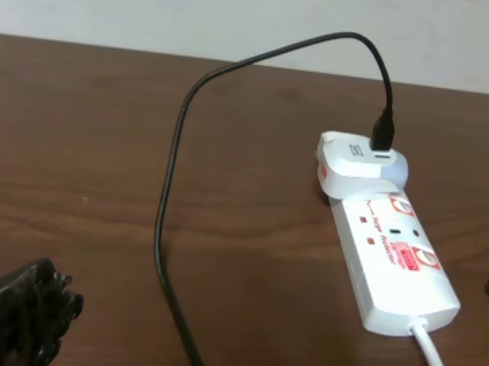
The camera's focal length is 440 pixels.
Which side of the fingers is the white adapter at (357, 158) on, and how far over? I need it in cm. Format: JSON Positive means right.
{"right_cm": 6.7}

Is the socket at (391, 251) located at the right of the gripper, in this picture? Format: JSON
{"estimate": true}

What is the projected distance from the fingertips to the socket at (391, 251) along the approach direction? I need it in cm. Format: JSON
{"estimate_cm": 17.7}

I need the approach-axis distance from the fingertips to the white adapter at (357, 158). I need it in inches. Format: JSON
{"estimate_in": 9.5}

